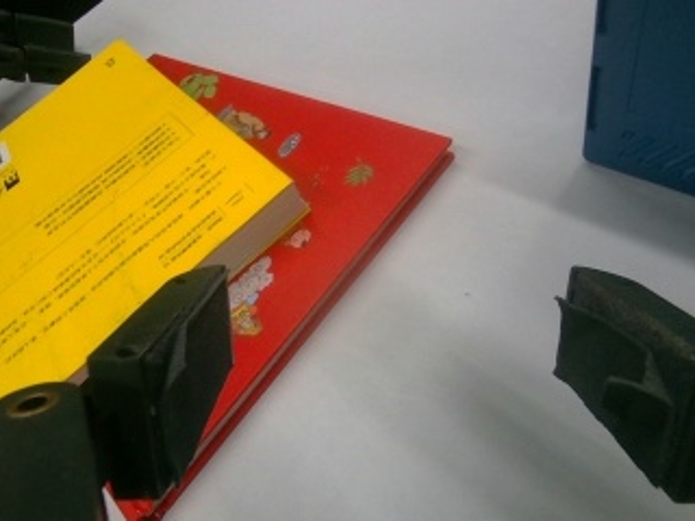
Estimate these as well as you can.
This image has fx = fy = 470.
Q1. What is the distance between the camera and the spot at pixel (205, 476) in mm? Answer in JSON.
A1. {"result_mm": 155}

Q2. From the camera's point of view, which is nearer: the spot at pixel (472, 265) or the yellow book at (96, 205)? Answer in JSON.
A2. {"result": "spot at pixel (472, 265)"}

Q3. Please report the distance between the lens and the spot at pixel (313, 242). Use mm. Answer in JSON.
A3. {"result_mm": 183}

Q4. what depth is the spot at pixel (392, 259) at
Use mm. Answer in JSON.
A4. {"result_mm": 178}

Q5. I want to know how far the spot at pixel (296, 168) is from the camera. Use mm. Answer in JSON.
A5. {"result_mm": 208}

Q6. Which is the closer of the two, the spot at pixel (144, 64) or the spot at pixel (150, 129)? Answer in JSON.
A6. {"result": "spot at pixel (150, 129)"}

